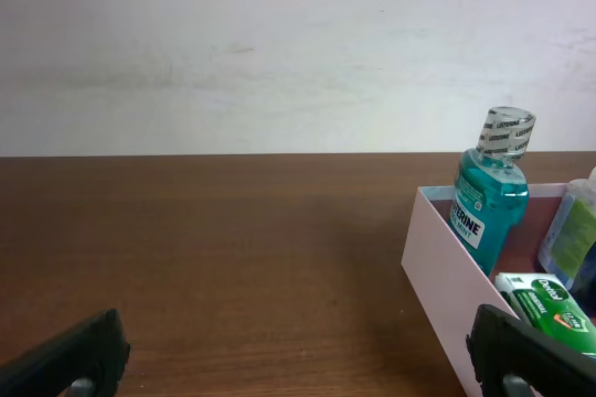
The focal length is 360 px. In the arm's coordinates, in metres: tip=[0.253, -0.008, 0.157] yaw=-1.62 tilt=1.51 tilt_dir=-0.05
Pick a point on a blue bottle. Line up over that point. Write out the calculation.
Blue bottle: pixel (490, 202)
Spot straight below the gripper: below the image
Offset right in the image ≈ 0.141 m
Offset up in the image ≈ 0.161 m
Image right, in the arm's axes = (cos(yaw), sin(yaw)) = (cos(-1.62), sin(-1.62)) = (-0.049, -0.999)
Image up, in the arm's axes = (-sin(yaw), cos(yaw)) = (0.999, -0.049)
Move = offset right × image right + offset up × image up = 0.141 × (-0.049, -0.999) + 0.161 × (0.999, -0.049) = (0.154, -0.149) m
New position = tip + move = (0.253, -0.008) + (0.154, -0.149) = (0.407, -0.157) m
Length of the move = √(0.154² + (-0.149)²) = 0.214 m
Already lined up (within 0.02 m)? 0.214 ≥ 0.02, so no
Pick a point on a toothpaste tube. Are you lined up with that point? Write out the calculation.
Toothpaste tube: pixel (534, 292)
Spot straight below the gripper: below the image
Offset right in the image ≈ 0.203 m
Offset up in the image ≈ 0.157 m
Image right, in the arm's axes = (cos(yaw), sin(yaw)) = (cos(-1.62), sin(-1.62)) = (-0.049, -0.999)
Image up, in the arm's axes = (-sin(yaw), cos(yaw)) = (0.999, -0.049)
Move = offset right × image right + offset up × image up = 0.203 × (-0.049, -0.999) + 0.157 × (0.999, -0.049) = (0.147, -0.210) m
New position = tip + move = (0.253, -0.008) + (0.147, -0.210) = (0.400, -0.218) m
Length of the move = √(0.147² + (-0.210)²) = 0.256 m
Lined up (within 0.02 m)? 0.256 ≥ 0.02, so no
